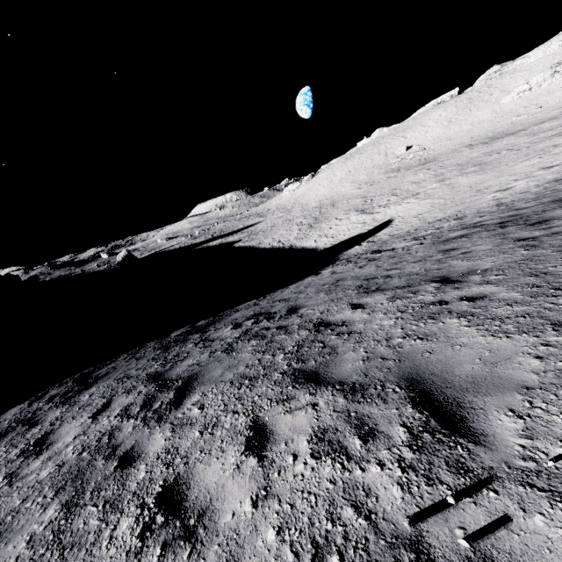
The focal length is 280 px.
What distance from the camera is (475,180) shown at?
2830 centimetres

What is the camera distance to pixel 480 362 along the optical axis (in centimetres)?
315

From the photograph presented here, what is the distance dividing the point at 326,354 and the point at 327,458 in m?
2.12

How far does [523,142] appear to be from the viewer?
31.9 m

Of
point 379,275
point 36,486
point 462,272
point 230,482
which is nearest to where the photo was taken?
point 230,482

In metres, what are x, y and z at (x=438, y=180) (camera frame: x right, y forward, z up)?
(19.98, 35.62, 12.75)

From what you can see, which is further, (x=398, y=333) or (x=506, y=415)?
(x=398, y=333)

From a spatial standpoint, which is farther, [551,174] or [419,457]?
[551,174]

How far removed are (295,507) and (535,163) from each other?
31398 millimetres

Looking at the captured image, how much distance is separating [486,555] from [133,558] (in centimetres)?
273

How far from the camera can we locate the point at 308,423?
3.16m

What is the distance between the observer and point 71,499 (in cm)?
341

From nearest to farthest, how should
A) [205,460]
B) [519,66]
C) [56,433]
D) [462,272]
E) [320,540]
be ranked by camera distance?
[320,540], [205,460], [56,433], [462,272], [519,66]

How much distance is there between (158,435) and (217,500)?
184cm

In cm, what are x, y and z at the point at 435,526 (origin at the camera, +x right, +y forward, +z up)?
(102, 185, -162)

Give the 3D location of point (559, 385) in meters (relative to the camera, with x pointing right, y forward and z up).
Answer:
(2.46, 2.48, -0.92)

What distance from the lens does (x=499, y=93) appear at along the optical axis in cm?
5531

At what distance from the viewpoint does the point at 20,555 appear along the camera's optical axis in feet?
9.40

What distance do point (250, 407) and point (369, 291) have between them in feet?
16.4

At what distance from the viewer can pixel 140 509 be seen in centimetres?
292

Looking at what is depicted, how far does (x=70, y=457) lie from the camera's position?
428 cm

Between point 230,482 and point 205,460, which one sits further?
point 205,460

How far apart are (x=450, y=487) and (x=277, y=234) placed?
49.6 meters
